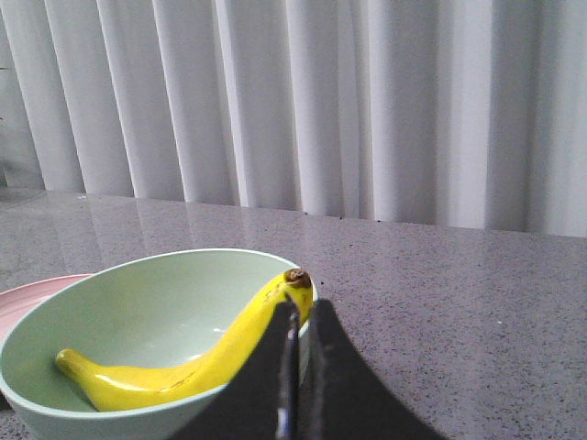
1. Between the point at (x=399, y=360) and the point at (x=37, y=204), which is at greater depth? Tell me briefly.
The point at (x=37, y=204), it's more distant.
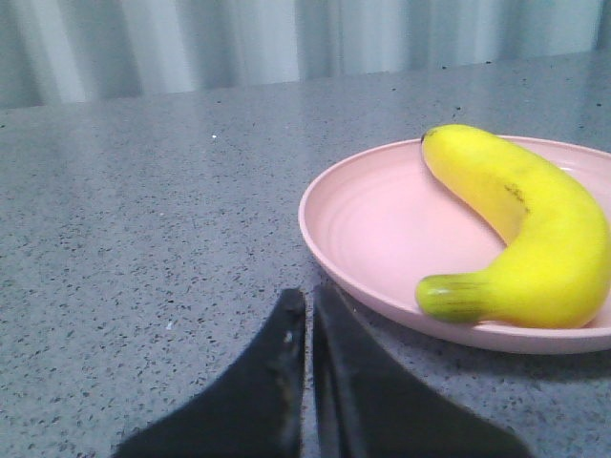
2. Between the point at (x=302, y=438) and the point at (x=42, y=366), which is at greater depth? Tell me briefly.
The point at (x=42, y=366), it's more distant.
